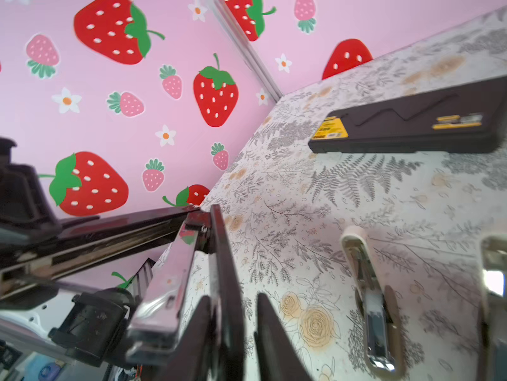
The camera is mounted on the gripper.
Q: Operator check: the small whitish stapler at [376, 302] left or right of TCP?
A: Right
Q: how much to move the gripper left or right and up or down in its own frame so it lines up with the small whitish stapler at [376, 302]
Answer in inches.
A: Right by 5.0 in, then down by 3.3 in
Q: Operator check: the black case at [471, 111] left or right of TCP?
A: Right
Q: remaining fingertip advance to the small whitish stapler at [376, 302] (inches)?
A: 2.4 in
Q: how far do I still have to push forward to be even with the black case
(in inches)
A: 6.9 in
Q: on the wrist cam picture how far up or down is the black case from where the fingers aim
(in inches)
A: Up by 2.0 in
